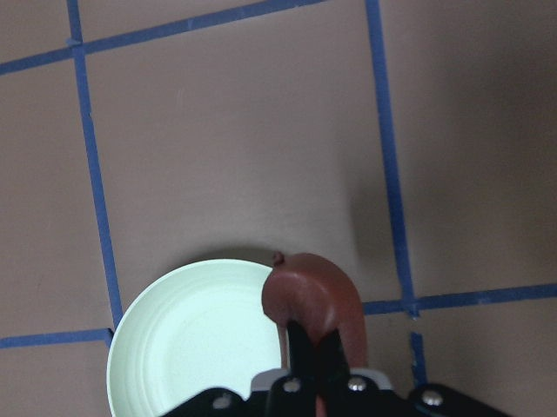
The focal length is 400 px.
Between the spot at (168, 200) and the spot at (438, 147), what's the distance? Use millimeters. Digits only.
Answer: 214
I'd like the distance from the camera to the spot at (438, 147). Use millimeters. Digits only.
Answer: 296
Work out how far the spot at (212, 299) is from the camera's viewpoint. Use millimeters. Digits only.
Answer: 324
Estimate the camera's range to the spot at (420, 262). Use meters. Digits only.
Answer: 0.302
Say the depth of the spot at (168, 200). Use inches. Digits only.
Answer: 13.1
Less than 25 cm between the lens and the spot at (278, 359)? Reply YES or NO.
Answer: NO
